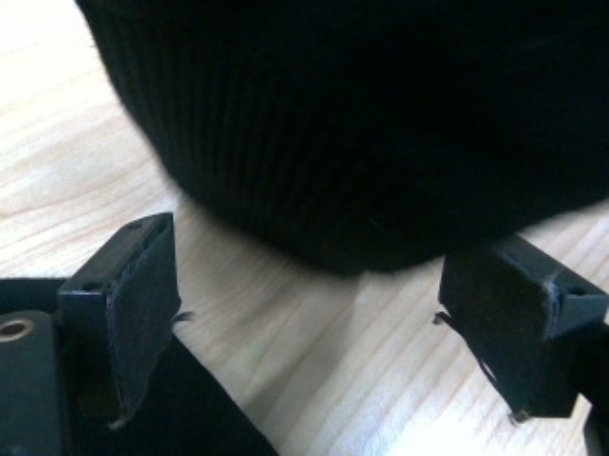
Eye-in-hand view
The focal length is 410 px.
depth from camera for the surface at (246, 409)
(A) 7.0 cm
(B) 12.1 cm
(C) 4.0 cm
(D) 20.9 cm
(B)
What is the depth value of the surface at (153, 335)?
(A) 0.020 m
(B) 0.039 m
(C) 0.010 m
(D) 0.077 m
(D)
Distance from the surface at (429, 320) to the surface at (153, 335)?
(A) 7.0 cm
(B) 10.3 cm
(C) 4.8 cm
(B)
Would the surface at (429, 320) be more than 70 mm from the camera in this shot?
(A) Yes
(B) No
(A)
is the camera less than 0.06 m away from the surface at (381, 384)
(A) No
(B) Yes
(A)
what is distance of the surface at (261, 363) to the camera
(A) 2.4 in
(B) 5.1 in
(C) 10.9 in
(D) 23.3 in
(B)
